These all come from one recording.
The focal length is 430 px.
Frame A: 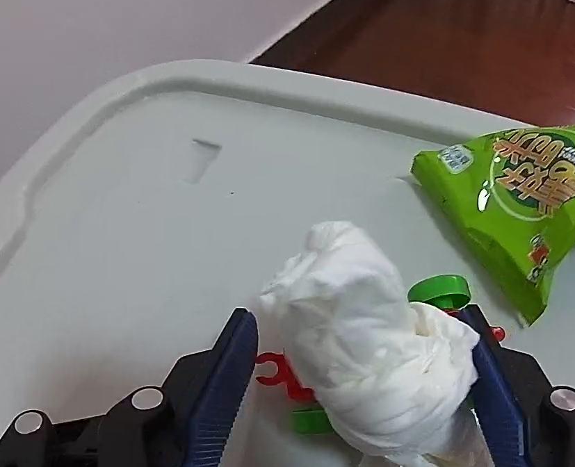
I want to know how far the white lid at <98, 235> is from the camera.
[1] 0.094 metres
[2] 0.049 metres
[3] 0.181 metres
[3]
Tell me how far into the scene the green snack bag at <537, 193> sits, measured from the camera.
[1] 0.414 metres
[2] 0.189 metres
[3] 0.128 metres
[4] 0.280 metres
[3]
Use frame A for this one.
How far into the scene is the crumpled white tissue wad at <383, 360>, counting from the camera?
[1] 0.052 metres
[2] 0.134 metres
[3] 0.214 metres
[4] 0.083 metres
[4]
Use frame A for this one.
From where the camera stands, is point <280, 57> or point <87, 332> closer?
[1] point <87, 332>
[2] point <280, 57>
[1]
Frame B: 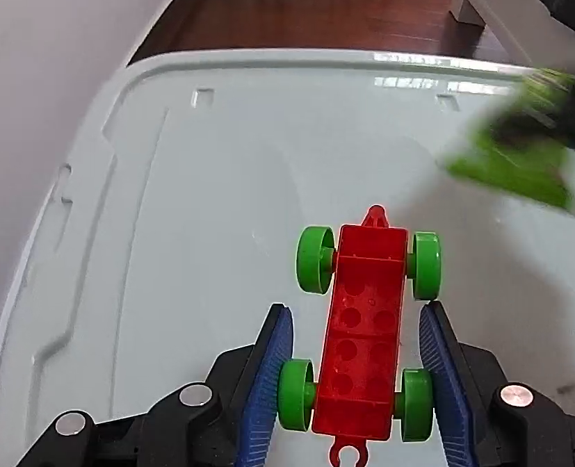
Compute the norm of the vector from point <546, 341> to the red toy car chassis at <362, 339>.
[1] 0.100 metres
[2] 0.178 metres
[2]
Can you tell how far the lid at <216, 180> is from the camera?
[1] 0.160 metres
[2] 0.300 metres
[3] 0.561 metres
[2]
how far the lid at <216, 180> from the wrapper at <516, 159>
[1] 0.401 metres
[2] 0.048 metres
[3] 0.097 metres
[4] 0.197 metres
[4]
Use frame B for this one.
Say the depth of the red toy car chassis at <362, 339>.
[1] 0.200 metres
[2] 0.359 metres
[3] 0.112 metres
[3]
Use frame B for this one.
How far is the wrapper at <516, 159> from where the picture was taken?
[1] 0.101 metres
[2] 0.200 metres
[2]
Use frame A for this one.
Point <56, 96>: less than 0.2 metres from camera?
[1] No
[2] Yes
[1]
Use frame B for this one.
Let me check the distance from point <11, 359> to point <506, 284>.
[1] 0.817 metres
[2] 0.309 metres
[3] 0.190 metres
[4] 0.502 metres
[2]
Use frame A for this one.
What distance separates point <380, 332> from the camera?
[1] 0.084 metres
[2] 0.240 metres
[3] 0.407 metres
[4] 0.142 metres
[1]
